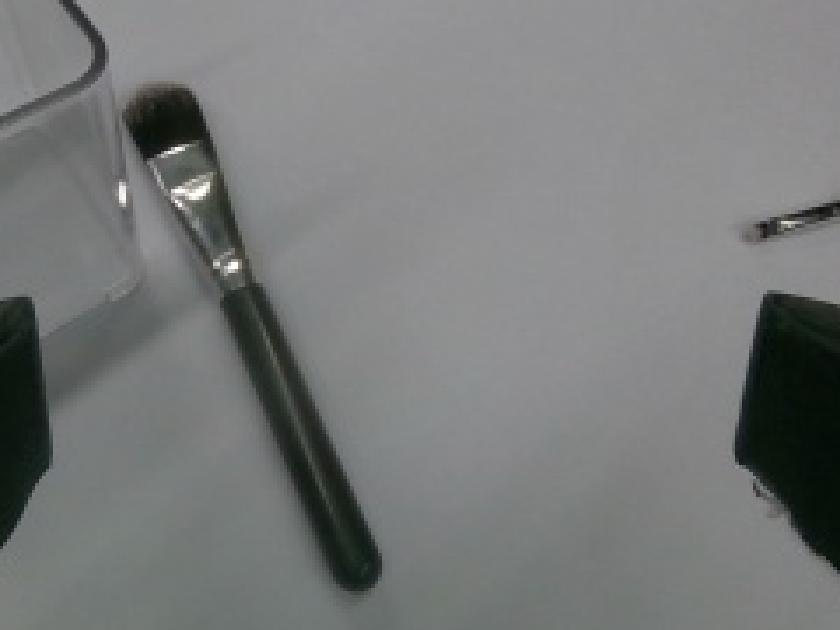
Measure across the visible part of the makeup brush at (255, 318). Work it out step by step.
Real span ≈ 14.1 cm
Endpoints: (149, 85), (375, 578)
Span in the image = √((375 - 149)² + (578 - 85)²) = 542 px
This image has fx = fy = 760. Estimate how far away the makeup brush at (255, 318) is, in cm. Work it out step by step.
Distance = focal length · real span / span in the image = 760 · 14.1 / 542 = 19.8 cm
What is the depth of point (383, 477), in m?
0.182
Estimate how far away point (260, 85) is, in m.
0.221
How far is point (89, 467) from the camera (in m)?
0.175
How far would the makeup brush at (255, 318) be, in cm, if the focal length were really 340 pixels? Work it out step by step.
Distance = focal length · real span / span in the image = 340 · 14.1 / 542 = 8.8 cm
